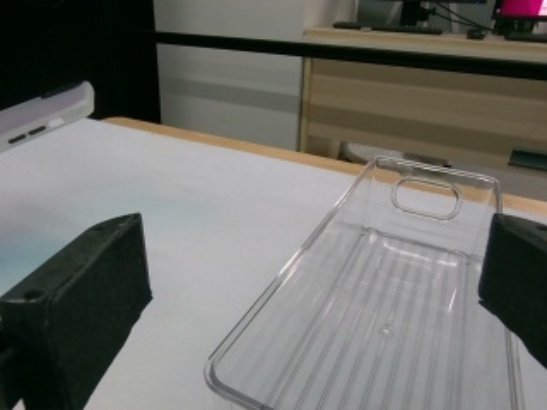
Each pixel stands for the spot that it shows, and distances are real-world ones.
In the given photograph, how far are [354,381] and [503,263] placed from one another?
14.5 centimetres

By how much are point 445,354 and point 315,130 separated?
1451mm

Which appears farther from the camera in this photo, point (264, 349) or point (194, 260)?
point (194, 260)

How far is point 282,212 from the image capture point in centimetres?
37.9

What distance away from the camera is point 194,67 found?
1.712 m

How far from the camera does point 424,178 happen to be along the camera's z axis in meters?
0.312

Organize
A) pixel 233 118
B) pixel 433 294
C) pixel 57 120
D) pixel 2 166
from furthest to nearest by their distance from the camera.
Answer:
pixel 233 118
pixel 2 166
pixel 433 294
pixel 57 120

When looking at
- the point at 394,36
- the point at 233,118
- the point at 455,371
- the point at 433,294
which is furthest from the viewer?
the point at 233,118

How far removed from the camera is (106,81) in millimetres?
1542

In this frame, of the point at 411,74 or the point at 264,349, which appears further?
the point at 411,74

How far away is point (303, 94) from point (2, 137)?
1403 millimetres

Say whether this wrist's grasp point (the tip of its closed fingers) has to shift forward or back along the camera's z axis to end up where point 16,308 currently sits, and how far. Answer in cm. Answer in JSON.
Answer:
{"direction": "back", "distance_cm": 5.5}

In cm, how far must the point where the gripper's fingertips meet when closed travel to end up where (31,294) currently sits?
7.2

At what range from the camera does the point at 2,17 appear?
1215 mm

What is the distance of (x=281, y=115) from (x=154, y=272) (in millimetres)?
1406

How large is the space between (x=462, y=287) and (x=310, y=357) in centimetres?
14.0

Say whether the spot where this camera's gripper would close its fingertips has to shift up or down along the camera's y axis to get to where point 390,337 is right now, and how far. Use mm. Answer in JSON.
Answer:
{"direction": "down", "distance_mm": 78}

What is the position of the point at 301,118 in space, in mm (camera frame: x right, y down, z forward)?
(122, -370, 1590)

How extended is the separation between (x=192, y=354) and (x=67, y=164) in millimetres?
356

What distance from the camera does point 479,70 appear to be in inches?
38.13

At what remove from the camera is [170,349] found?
0.222 meters

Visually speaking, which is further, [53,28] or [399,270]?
[53,28]

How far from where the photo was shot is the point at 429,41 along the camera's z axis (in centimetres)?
125.6

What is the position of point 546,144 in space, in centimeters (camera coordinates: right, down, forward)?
(92.7, -20.6, 123.6)

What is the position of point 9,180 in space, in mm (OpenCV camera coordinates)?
(-299, -28, 423)

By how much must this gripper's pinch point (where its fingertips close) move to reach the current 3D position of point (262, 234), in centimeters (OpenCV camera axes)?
(-2.0, 2.1, 22.8)

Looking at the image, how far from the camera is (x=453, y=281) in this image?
287mm
